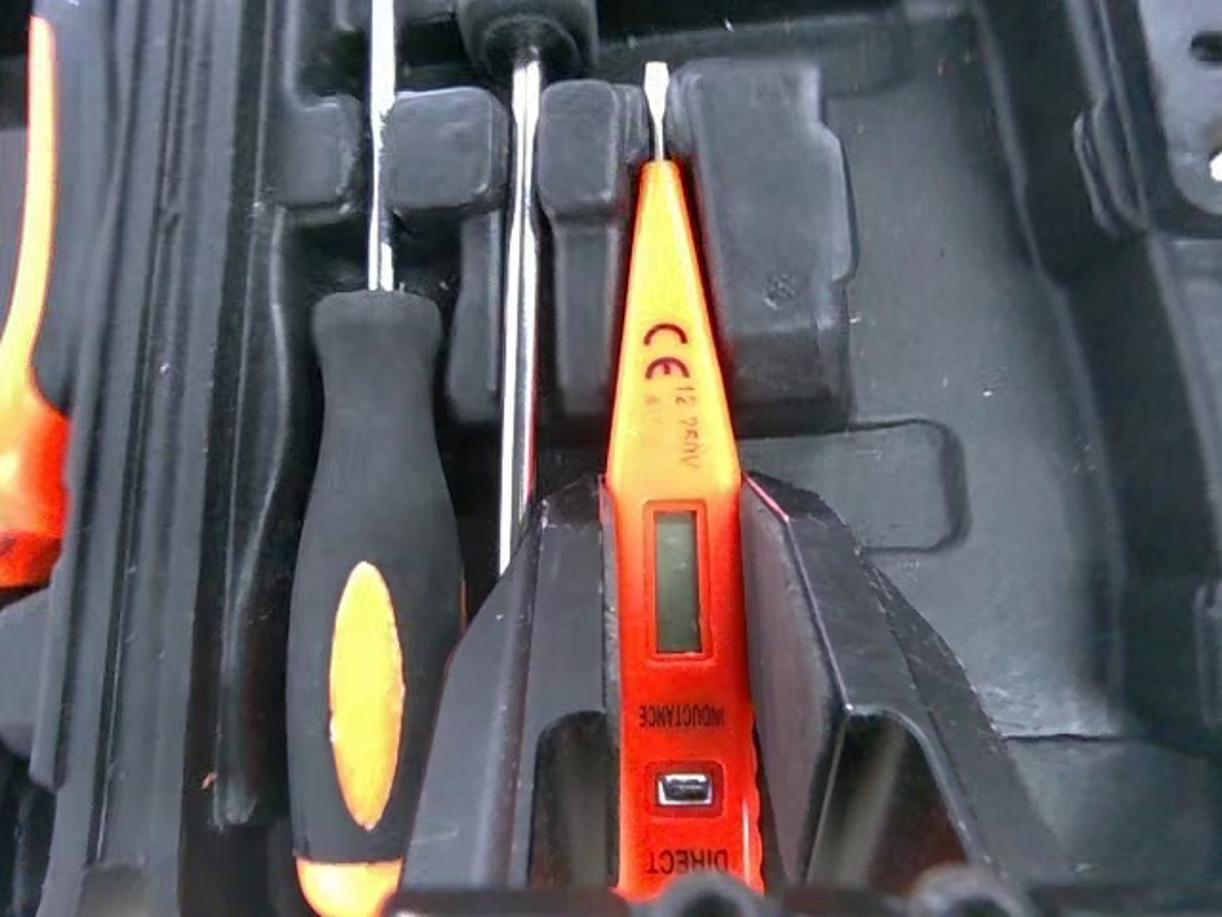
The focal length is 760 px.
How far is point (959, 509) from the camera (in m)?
0.105
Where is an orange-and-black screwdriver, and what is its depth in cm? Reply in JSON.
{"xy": [373, 652], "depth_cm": 9.2}
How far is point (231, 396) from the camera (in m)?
0.102
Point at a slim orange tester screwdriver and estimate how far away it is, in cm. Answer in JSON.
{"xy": [674, 411], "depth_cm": 9.4}
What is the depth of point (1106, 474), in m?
0.102
